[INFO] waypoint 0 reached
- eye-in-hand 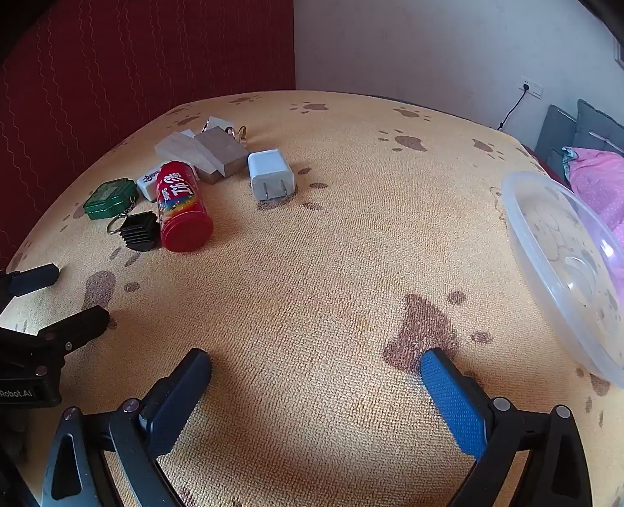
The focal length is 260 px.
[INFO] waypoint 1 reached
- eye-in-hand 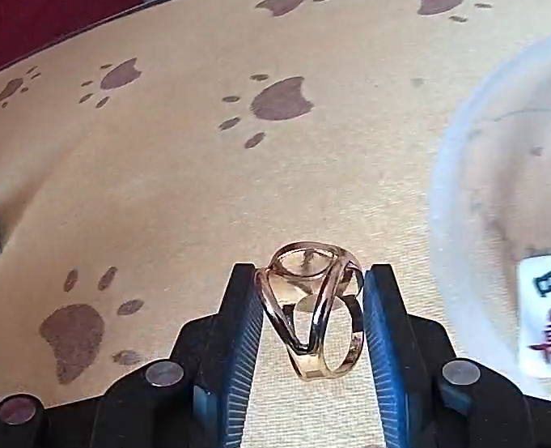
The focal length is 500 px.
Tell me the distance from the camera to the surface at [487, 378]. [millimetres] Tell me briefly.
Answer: The depth is 77 mm.
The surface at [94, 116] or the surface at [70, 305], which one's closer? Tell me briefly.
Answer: The surface at [70, 305], I think.
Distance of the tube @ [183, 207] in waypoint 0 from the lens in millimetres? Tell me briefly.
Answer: It's 140 mm away.
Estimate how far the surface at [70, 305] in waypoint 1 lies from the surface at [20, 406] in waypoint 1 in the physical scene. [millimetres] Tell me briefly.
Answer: It comes to 179 mm.
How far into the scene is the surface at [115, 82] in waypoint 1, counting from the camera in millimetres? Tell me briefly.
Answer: 380 mm, roughly.
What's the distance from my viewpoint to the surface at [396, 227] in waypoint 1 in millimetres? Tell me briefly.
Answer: It's 210 mm away.
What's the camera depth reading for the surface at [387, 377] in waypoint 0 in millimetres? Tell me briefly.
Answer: Maybe 100 mm.
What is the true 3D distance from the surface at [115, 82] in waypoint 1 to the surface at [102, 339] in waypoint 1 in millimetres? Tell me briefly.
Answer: Straight line: 237 mm.
